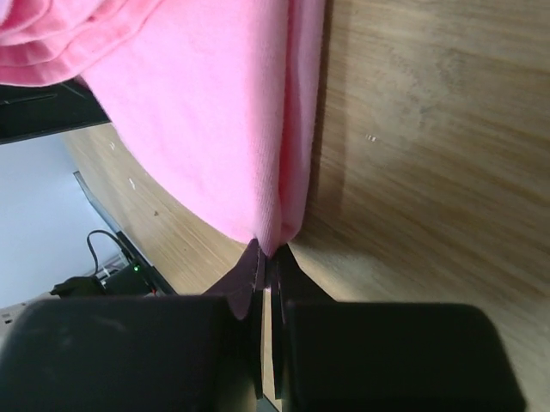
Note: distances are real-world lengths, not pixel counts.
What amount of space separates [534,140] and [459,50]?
22mm

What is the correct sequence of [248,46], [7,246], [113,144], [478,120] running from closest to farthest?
1. [478,120]
2. [248,46]
3. [113,144]
4. [7,246]

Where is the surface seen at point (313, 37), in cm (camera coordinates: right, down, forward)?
(0.9, -4.3, 8.5)

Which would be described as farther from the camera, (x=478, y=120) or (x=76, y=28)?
(x=76, y=28)

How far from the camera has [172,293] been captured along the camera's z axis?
52.5cm

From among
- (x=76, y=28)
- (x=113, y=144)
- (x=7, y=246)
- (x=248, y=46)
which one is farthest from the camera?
(x=7, y=246)

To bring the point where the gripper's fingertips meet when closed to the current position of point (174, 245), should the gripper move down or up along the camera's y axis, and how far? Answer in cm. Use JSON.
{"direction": "down", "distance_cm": 2.4}

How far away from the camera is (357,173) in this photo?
0.332 ft

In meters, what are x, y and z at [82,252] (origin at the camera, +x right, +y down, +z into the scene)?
(-0.486, 0.119, 0.838)

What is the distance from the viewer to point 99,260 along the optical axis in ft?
2.884

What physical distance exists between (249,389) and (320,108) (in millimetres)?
76

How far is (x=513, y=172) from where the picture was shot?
0.223 ft

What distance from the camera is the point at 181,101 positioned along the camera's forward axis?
0.463 ft

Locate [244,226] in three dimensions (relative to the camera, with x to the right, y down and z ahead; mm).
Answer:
(-14, 9, 144)

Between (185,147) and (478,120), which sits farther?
(185,147)

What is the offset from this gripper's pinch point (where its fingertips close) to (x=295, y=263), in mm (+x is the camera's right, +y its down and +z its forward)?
(9, 1, -37)

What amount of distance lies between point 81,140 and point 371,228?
1.492ft

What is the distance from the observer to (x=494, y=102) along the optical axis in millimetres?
64

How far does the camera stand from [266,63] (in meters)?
0.093

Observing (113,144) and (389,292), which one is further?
(113,144)

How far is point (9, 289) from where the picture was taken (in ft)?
2.459

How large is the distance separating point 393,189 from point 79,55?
0.168 m

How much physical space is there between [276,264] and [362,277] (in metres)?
0.037

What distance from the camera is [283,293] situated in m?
0.086

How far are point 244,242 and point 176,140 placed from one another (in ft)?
0.194

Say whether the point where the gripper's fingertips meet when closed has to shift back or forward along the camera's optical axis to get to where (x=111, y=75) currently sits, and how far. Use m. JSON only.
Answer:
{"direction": "forward", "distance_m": 0.023}

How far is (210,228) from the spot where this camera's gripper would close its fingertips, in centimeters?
9.4
